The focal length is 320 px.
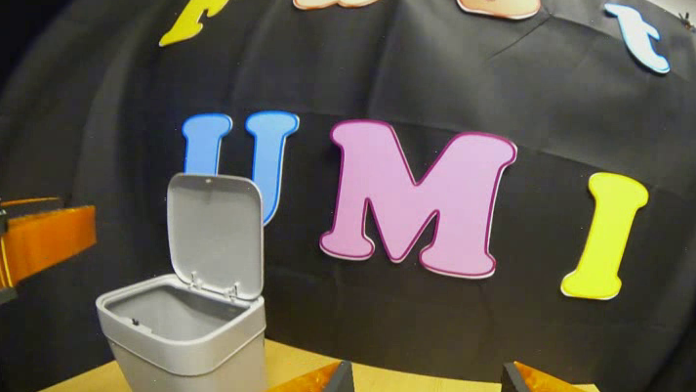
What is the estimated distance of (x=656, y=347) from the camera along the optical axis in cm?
37.0

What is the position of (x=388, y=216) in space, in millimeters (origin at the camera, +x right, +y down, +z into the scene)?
(70, 40, 533)

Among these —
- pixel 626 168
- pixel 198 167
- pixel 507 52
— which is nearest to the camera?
pixel 626 168

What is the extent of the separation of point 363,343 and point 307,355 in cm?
14.1

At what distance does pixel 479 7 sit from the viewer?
53.7cm

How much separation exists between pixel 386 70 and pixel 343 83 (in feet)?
0.277

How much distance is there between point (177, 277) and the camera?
1.303ft

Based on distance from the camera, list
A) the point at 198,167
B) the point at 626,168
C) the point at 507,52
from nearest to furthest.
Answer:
the point at 626,168 < the point at 507,52 < the point at 198,167

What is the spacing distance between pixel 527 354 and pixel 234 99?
2.868 feet

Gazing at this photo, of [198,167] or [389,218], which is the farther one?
[198,167]

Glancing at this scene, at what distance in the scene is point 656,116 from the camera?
15.94 inches

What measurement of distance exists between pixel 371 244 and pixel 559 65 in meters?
0.558

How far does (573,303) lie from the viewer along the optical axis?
44.9cm

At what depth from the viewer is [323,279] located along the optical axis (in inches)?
23.20

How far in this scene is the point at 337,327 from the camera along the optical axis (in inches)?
23.62

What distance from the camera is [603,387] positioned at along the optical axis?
411mm

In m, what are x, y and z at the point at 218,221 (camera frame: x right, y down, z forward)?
(-0.165, 0.030, 0.369)

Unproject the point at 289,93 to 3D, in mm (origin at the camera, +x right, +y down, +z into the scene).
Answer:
(-126, -234, 594)

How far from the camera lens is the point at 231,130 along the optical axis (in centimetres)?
62.3

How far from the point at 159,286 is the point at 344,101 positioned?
465mm

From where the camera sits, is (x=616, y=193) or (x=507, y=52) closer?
(x=616, y=193)

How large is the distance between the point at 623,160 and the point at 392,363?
26.75 inches
